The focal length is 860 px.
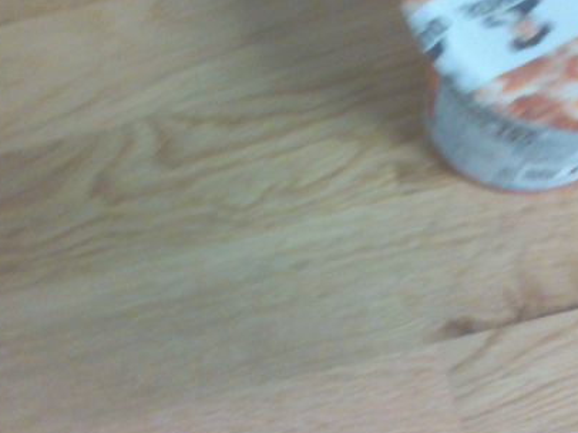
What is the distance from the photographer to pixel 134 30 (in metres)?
0.338

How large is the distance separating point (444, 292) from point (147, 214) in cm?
11.0

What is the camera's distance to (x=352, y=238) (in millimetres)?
309

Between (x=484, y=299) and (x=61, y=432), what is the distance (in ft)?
0.497

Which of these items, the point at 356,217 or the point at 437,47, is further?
the point at 356,217

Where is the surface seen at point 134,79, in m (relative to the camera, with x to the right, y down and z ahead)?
(-0.060, -0.053, 0.333)

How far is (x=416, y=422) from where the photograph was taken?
287 mm

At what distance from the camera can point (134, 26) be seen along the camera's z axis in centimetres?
33.9

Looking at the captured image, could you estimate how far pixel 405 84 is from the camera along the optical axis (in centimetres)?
32.6

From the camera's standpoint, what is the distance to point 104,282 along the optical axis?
30.9 centimetres

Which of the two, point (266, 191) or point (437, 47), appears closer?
point (437, 47)

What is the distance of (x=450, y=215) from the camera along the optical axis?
30.9 cm

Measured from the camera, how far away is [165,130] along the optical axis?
12.82 inches

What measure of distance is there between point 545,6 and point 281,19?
122mm

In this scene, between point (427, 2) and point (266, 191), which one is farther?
point (266, 191)

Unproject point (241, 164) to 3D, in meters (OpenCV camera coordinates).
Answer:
(-0.018, -0.019, 0.320)

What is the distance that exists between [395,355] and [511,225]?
62 mm

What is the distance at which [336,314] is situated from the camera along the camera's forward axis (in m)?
0.301

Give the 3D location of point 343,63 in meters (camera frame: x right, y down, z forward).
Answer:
(0.021, -0.058, 0.330)

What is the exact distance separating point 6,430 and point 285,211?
12.3 cm

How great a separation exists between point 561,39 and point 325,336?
0.124 metres
